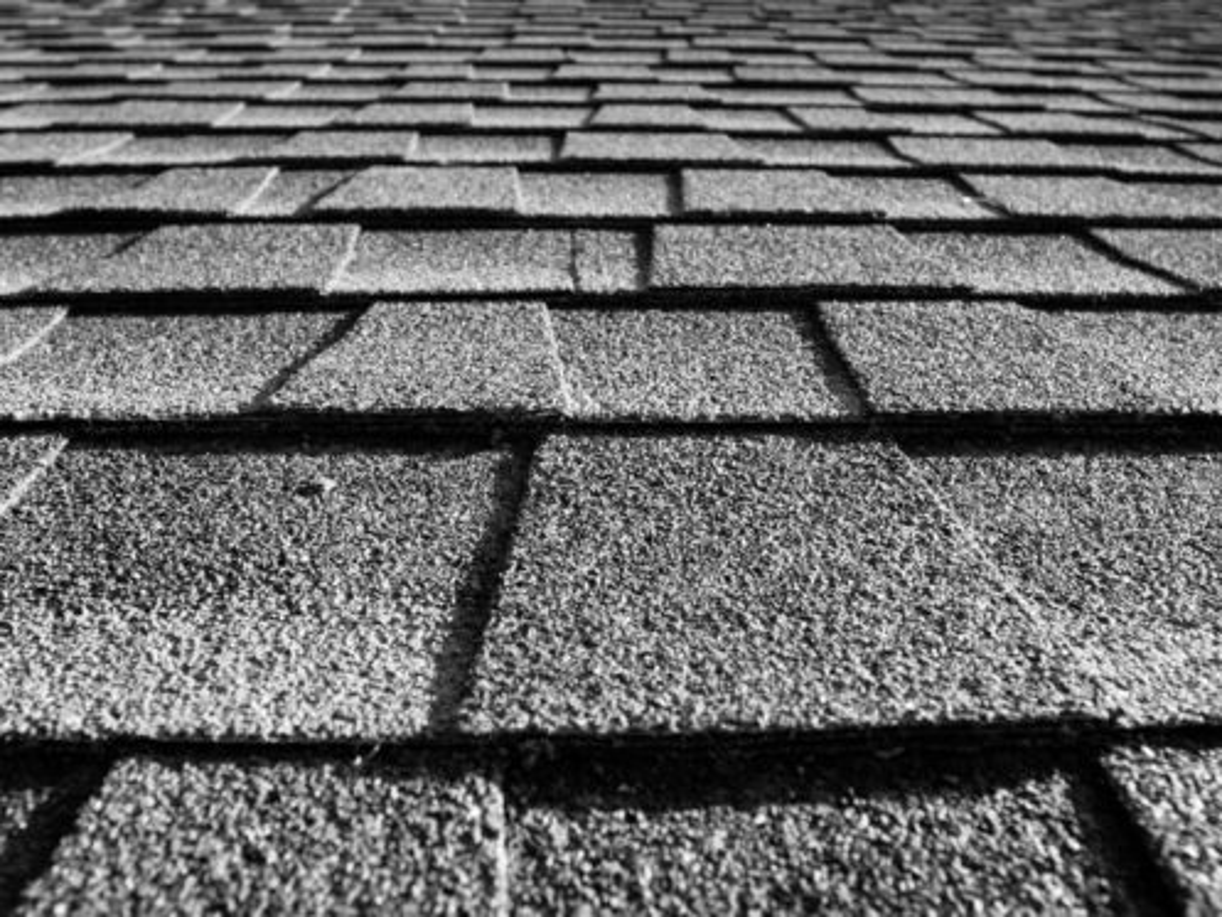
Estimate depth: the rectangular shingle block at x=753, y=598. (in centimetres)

30.9

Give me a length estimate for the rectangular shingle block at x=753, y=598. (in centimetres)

15.5

